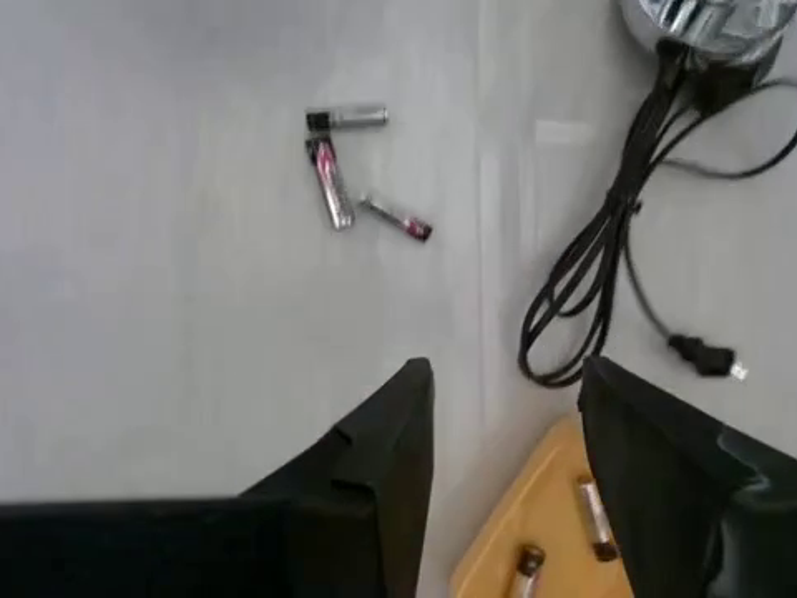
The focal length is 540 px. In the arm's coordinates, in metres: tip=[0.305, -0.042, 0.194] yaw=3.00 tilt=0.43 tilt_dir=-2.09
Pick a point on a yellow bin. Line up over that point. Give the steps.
Yellow bin: at (555, 532)
Where the gripper would land: (423, 345)
Gap right in the image ≈ 0.076 m
Gap up in the image ≈ -0.108 m
Image right, in the arm's axes = (cos(yaw), sin(yaw)) = (cos(3.00), sin(3.00)) = (-0.990, 0.141)
Image up, in the arm's axes = (-sin(yaw), cos(yaw)) = (-0.141, -0.990)
Move = gap right × image right + gap up × image up = 0.076 × (-0.990, 0.141) + (-0.108) × (-0.141, -0.990) = (-0.060, 0.118) m
New position = tip + move = (0.305, -0.042) + (-0.060, 0.118) = (0.245, 0.076) m
Length of the move = √((-0.060)² + 0.118²) = 0.132 m
Already lined up (within 0.02 m)? 0.132 ≥ 0.02, so no
